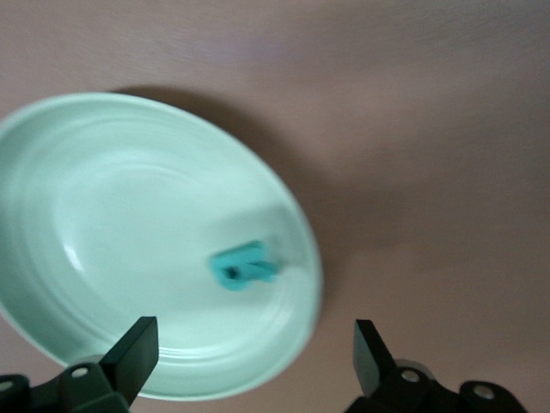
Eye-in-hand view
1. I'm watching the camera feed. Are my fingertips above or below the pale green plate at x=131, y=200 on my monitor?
Below.
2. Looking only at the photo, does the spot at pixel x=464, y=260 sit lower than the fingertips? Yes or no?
No.
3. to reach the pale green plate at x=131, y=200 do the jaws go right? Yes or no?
No.
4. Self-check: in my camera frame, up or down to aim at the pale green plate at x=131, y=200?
Up.
